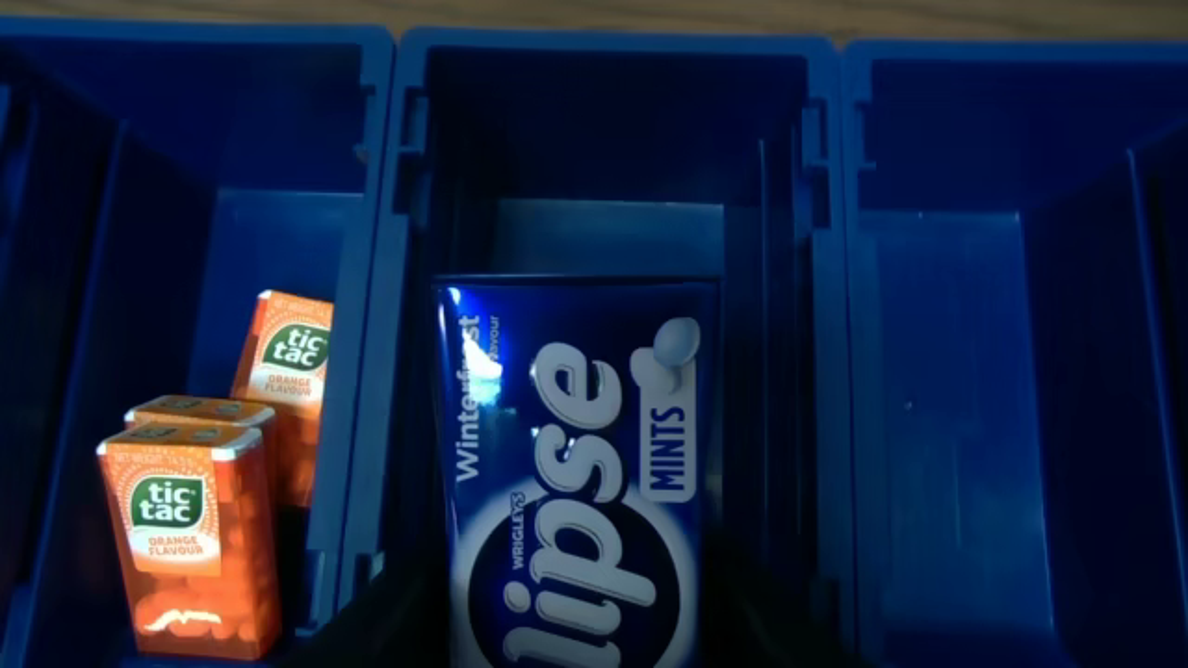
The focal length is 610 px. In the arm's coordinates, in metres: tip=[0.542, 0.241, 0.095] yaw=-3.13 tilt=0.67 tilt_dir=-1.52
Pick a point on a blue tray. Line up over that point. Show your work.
Blue tray: at (394, 279)
Where the gripper would land: (592, 526)
Error right in the image: about -0.042 m
Error up in the image: about 0.046 m
Image right, in the arm's axes = (cos(yaw), sin(yaw)) = (cos(-3.13), sin(-3.13)) = (-1.000, -0.012)
Image up, in the arm's axes = (-sin(yaw), cos(yaw)) = (0.012, -1.000)
Move = error right * image right + error up * image up = -0.042 * (-1.000, -0.012) + 0.046 * (0.012, -1.000) = (0.043, -0.045) m
Target = tip + move = (0.542, 0.241) + (0.043, -0.045) = (0.585, 0.196) m
Length of the move = sqrt(0.043^2 + (-0.045)^2) = 0.062 m
Lined up before moving (within 0.02 m)? 0.062 >= 0.02, so no
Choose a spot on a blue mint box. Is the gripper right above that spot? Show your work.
Blue mint box: at (578, 466)
Where the gripper would land: (592, 526)
Error right in the image: about -0.001 m
Error up in the image: about 0.011 m
Image right, in the arm's axes = (cos(yaw), sin(yaw)) = (cos(-3.13), sin(-3.13)) = (-1.000, -0.012)
Image up, in the arm's axes = (-sin(yaw), cos(yaw)) = (0.012, -1.000)
Move = error right * image right + error up * image up = -0.001 * (-1.000, -0.012) + 0.011 * (0.012, -1.000) = (0.001, -0.011) m
Target = tip + move = (0.542, 0.241) + (0.001, -0.011) = (0.543, 0.230) m
Length of the move = sqrt(0.001^2 + (-0.011)^2) = 0.011 m
Lined up (within 0.02 m)? 0.011 < 0.02, so yes
